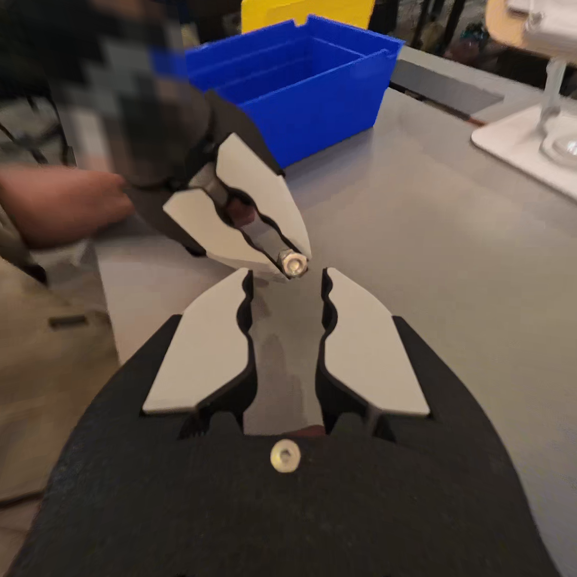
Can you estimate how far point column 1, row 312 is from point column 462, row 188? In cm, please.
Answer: ~52 cm
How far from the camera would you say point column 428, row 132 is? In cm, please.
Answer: 39 cm.
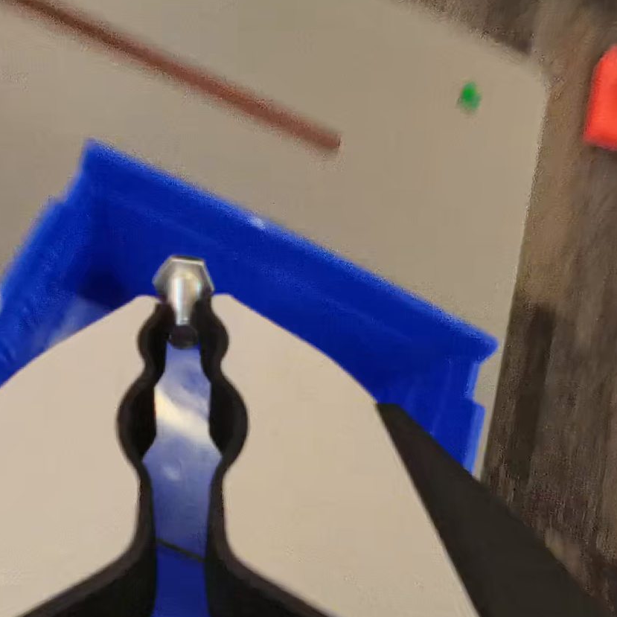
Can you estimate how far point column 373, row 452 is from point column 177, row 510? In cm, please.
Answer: ~25 cm
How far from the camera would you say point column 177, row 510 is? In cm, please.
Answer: 31 cm.
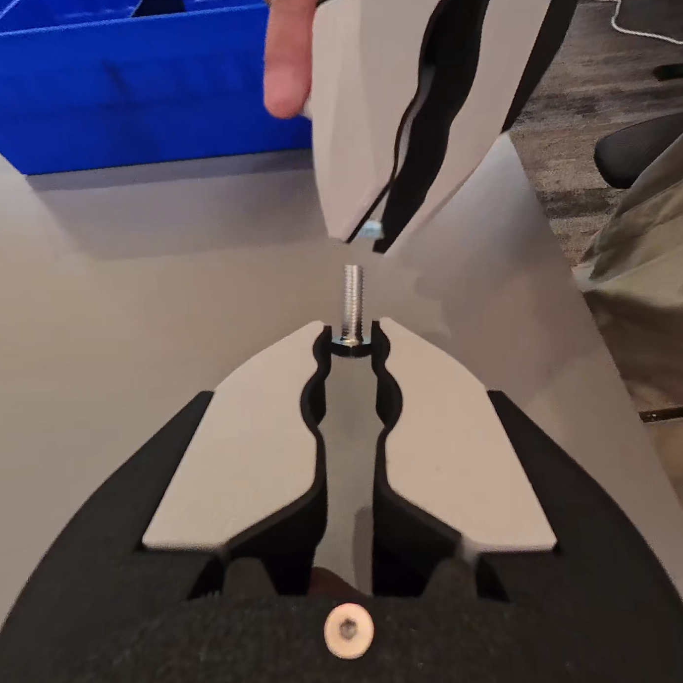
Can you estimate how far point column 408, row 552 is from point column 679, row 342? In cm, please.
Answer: ~28 cm
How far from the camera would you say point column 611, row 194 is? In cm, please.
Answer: 129 cm.
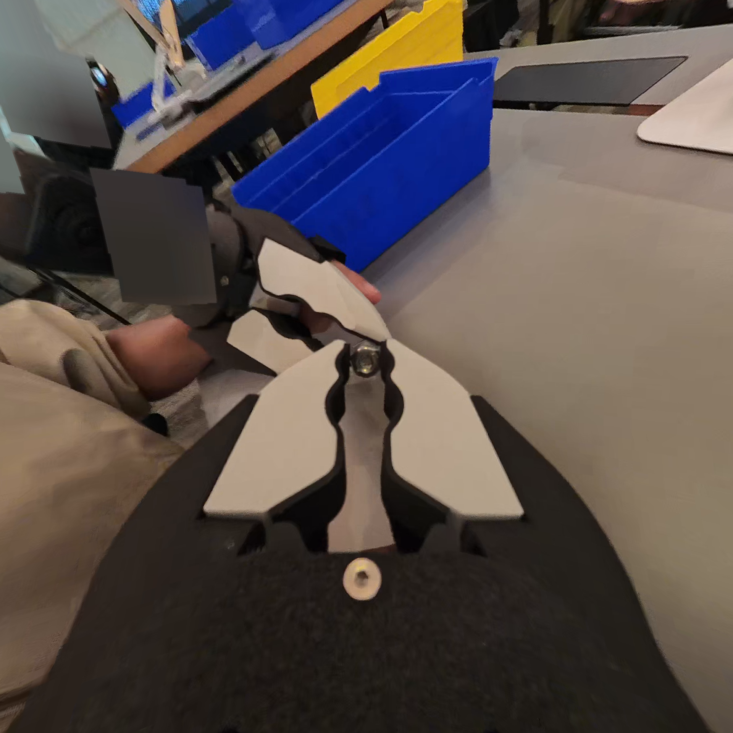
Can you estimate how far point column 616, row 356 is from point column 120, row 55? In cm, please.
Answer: ~512 cm
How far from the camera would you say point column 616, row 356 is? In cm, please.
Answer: 21 cm.
